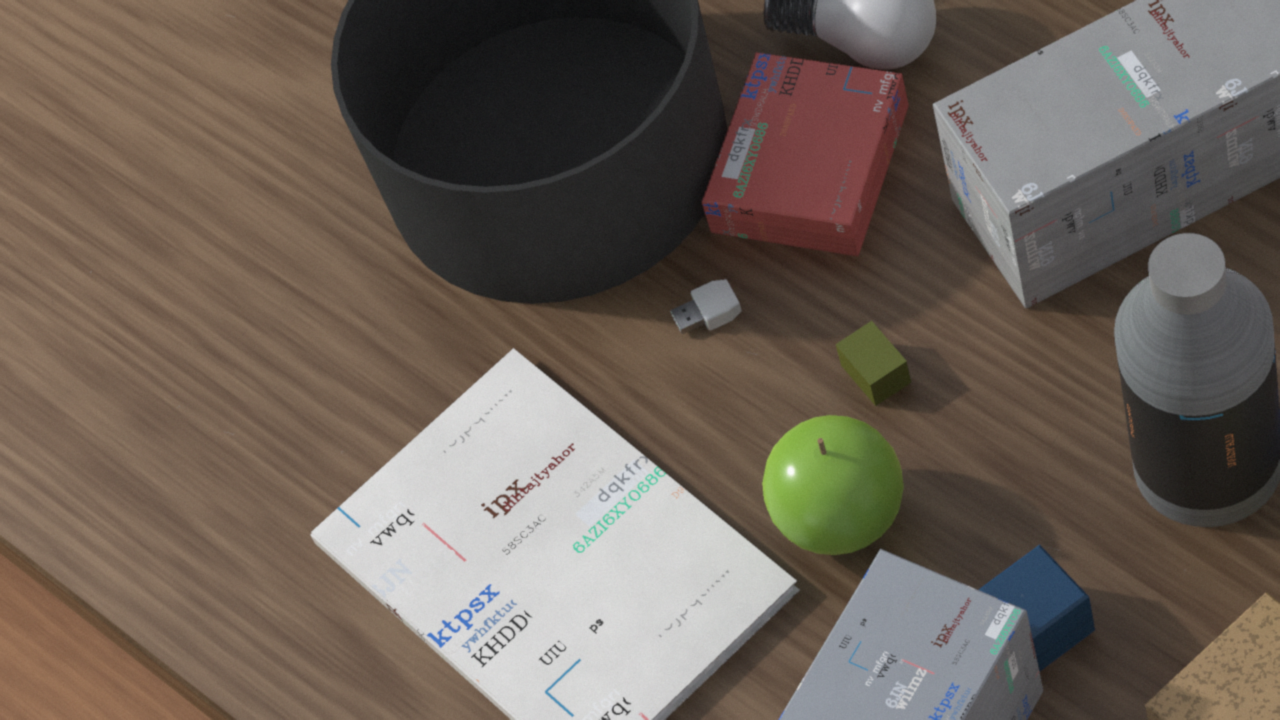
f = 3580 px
> In terms of distance to the camera, which is greater: the bottle located at (x=1199, y=386) or the surface at (x=643, y=23)?
The surface at (x=643, y=23) is the farther one.
> What is the distance between the camera and the surface at (x=852, y=530)? Answer in metres.
About 1.52 metres from the camera.
> The surface at (x=406, y=166) — depth? Answer in metres.
Depth: 1.70 metres.
> Let me know the depth of the USB stick located at (x=707, y=307). Answer in metres.
It's 1.62 metres away.
> Depth of the cube located at (x=1045, y=603) from the viewer? Answer in metres.
I'd estimate 1.48 metres.
> I want to know how far the box located at (x=806, y=154) is from the camera. Answer in metres.
The camera is 1.64 metres from the box located at (x=806, y=154).
> How far would I have to move to get from the surface at (x=16, y=259) to the box located at (x=806, y=154) in a straight line? Answer in metres.
Close to 0.39 metres.
